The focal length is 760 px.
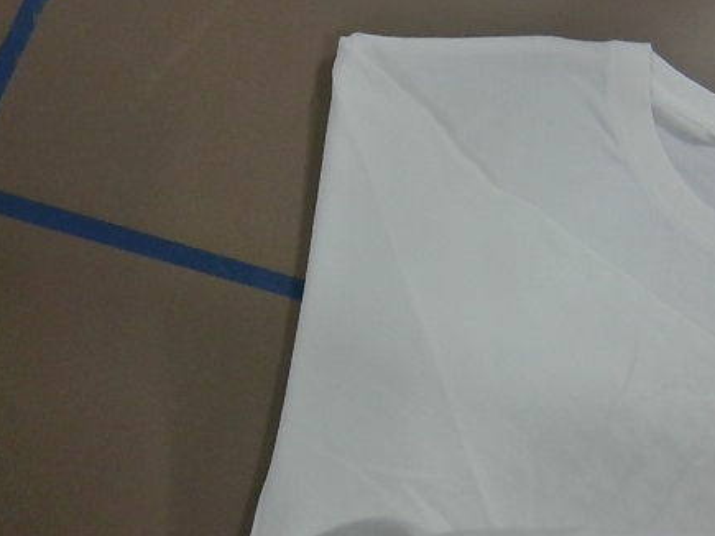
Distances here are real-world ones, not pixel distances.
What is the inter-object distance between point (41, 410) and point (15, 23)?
0.183 m

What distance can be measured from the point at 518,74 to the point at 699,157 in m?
0.115

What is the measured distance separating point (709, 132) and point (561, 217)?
11.7cm

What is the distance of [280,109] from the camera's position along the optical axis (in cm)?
38.1

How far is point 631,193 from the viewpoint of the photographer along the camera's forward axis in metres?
0.409

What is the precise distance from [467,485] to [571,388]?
70 mm

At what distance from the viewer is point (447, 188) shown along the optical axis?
0.387m

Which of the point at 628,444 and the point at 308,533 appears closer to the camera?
the point at 308,533

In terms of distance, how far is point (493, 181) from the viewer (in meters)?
0.393

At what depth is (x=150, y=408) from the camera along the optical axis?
1.074ft

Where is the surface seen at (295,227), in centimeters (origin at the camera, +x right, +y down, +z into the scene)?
(-3.0, -1.9, 36.4)

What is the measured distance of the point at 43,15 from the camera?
0.368 m

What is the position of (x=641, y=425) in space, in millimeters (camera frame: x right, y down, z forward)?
(138, 76, 370)

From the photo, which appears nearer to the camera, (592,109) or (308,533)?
(308,533)

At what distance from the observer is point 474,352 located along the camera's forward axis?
36.3cm

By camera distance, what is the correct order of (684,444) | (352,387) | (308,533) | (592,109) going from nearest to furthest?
1. (308,533)
2. (352,387)
3. (684,444)
4. (592,109)

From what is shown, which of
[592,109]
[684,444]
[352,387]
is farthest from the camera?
[592,109]

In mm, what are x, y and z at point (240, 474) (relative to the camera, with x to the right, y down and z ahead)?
(-49, 86, 327)

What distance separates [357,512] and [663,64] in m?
0.309

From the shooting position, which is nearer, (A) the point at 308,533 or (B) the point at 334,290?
(A) the point at 308,533

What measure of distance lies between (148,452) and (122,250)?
0.088m

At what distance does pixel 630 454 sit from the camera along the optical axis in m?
0.365

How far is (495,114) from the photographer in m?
0.407
